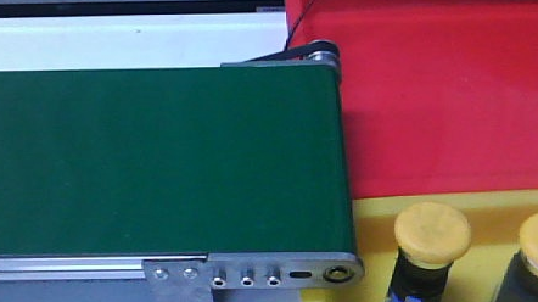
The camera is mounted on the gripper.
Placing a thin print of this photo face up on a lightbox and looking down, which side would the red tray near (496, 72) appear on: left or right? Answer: Right.
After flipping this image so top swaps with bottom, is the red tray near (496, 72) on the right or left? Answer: Right.
